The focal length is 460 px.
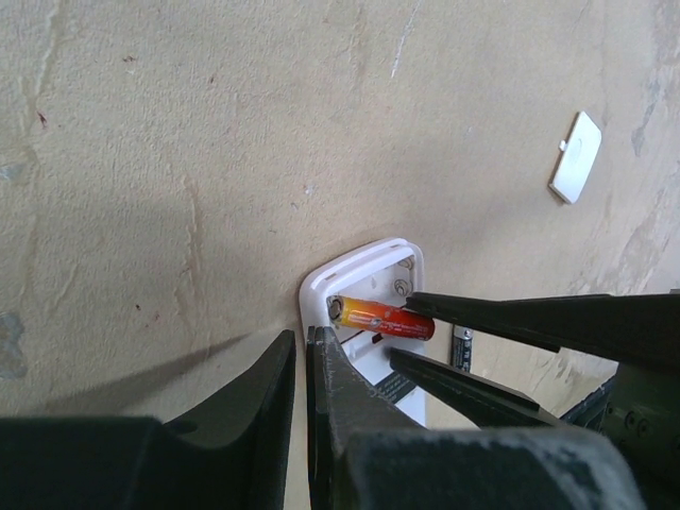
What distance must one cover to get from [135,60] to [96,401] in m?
0.09

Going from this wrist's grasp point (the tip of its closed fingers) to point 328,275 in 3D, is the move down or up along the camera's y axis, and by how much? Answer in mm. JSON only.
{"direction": "up", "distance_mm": 18}

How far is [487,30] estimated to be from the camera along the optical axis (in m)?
0.20

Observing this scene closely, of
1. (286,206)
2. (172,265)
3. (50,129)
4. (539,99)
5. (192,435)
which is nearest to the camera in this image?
(192,435)

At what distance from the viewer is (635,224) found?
1.338ft

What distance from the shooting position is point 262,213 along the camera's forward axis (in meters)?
0.14

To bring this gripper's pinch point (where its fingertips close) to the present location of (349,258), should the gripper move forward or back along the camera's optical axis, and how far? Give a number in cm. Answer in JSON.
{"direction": "forward", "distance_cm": 1.9}

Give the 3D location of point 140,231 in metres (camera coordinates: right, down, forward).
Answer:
(-0.053, -0.006, 0.120)

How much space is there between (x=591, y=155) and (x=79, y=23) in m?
0.29

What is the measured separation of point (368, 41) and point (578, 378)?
387 mm

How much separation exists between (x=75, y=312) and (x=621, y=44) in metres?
0.34

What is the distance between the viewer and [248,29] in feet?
0.41

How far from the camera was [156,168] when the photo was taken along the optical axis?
118mm

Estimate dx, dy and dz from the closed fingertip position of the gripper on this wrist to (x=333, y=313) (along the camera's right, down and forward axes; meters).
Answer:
(0.008, -0.005, 0.013)

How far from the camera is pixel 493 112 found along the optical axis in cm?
21.4

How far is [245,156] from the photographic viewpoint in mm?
135

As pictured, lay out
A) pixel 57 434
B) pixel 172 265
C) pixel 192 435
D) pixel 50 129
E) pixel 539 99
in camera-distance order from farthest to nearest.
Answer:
pixel 539 99 > pixel 172 265 > pixel 50 129 > pixel 192 435 > pixel 57 434

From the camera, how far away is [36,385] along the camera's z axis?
0.11m

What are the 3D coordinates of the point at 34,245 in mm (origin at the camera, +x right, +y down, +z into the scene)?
(-71, -2, 104)

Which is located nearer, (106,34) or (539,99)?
(106,34)

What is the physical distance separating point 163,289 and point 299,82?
7.4 cm

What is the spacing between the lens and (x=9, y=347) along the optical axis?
106 millimetres

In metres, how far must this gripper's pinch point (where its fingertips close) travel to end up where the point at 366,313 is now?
0.03

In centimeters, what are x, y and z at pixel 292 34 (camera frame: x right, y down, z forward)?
(-1.4, -6.5, 13.4)

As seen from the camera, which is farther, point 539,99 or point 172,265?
point 539,99

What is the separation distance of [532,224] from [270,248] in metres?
0.19

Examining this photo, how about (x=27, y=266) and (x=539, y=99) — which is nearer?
(x=27, y=266)
